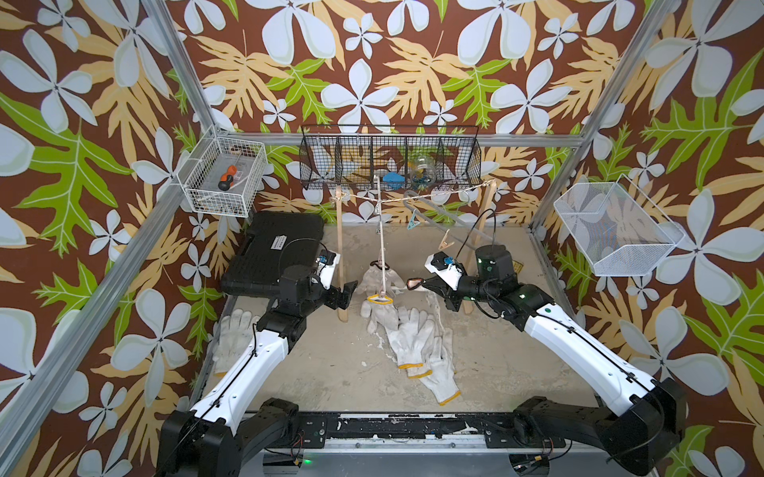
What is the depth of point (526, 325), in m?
0.538
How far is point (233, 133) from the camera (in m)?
0.955
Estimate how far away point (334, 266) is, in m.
0.709
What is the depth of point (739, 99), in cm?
55.0
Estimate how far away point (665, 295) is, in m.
0.688
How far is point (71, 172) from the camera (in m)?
0.516
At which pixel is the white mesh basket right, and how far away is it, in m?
(619, 230), 0.827 m
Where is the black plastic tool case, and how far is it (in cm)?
(263, 260), 103.4 cm
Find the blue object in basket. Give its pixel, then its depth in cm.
(392, 179), 95.9 cm
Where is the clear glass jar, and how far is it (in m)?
(424, 174), 0.995 m
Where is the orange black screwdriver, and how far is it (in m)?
(227, 180), 0.811 m
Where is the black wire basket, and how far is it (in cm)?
(360, 156), 100.7 cm
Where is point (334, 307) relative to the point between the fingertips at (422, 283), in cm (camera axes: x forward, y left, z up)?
-1.8, 22.2, -5.8
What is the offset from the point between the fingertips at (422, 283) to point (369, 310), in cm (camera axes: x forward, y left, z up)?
15.7, 14.3, -10.0
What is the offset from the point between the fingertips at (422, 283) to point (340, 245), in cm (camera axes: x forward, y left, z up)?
5.8, 22.0, 9.9
